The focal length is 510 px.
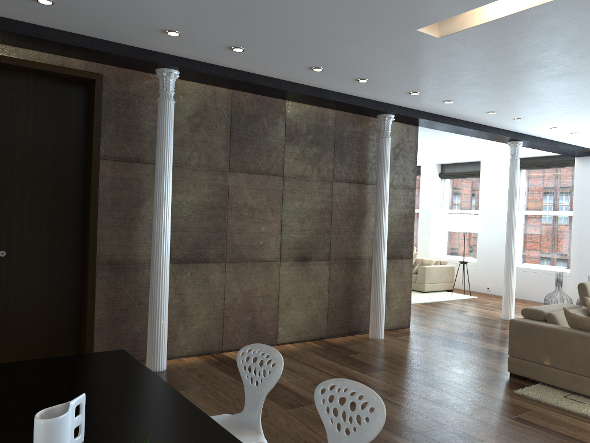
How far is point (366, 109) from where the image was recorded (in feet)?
20.8

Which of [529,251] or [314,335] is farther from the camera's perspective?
[529,251]

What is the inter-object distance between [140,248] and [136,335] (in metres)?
0.87

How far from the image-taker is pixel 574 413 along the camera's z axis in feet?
13.9

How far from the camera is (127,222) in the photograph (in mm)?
5011

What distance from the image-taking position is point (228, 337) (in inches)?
224

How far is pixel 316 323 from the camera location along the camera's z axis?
6.38 meters

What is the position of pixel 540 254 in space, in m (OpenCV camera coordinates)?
(5.13, 0.69, 10.68)

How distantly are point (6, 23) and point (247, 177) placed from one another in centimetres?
269

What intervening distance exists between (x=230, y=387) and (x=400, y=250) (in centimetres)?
354

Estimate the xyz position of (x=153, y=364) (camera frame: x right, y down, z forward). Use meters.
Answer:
(-1.36, 1.37, 4.90)

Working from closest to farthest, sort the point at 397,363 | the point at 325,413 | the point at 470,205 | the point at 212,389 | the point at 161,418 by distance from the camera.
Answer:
the point at 161,418 < the point at 325,413 < the point at 212,389 < the point at 397,363 < the point at 470,205

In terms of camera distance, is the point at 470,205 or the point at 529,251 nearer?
the point at 529,251

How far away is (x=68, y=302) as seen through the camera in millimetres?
4942

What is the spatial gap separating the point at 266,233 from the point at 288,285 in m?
0.70

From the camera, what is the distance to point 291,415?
3948 millimetres

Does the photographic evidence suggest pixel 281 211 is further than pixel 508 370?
Yes

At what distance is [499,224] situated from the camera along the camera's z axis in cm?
1111

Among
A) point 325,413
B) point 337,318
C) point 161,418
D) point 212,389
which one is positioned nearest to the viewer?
point 161,418

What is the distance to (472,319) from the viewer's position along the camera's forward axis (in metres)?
8.24

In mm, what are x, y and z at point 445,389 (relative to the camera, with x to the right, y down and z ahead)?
(1393, 1548, 4725)

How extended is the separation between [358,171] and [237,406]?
361 centimetres

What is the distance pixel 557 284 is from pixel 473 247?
2842 mm
